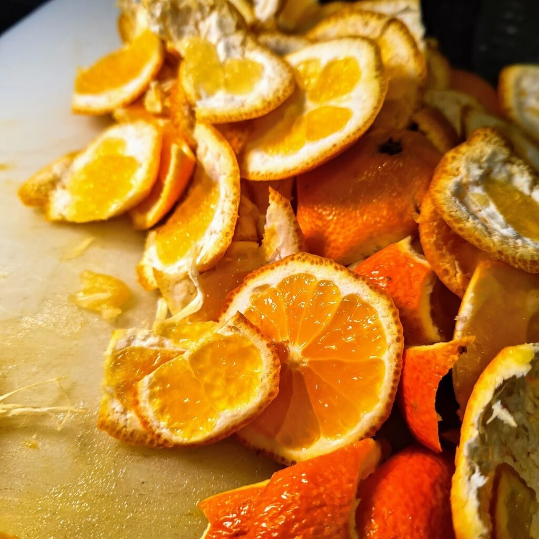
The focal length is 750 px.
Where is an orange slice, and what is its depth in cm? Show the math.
Location: (321, 355)
Edges: (311, 255), (329, 450)
Size in the image = sqrt((329 - 311)^2 + (450 - 255)^2) = 196 px
Actual size ≈ 6.5 cm
Distance = focal length * actual size / size in the image = 750 * 6.5 / 196 = 24.9 cm
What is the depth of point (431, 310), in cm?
25.7
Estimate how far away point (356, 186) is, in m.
0.276
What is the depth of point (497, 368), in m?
0.228
